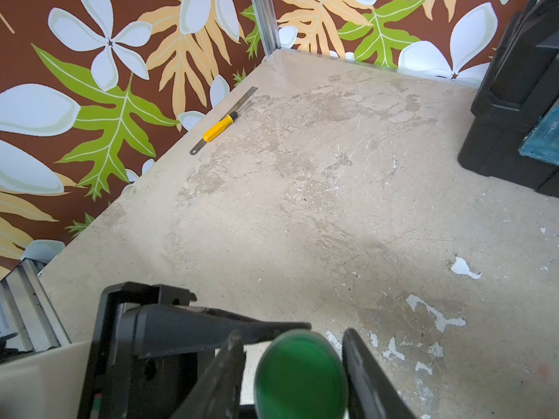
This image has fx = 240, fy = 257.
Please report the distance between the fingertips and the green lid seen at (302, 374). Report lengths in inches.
Something like 0.6 inches.

